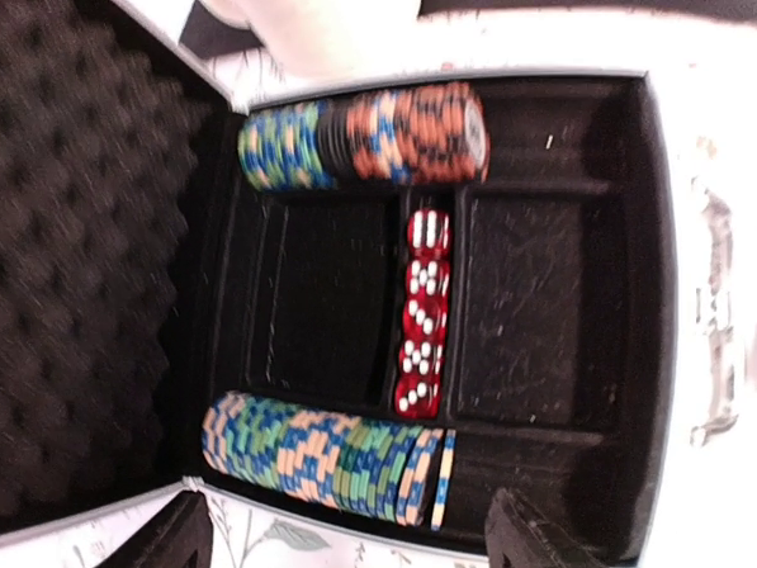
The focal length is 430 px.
Still short of the red dice at 426,316 after the jaws advance 5 inches straight ahead? (yes/no)
Answer: no
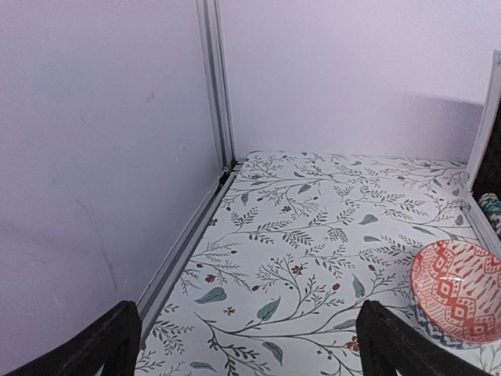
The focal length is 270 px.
Still short of the pink dish at 459,290 after the jaws advance 1.6 inches straight ahead? (yes/no)
Answer: yes
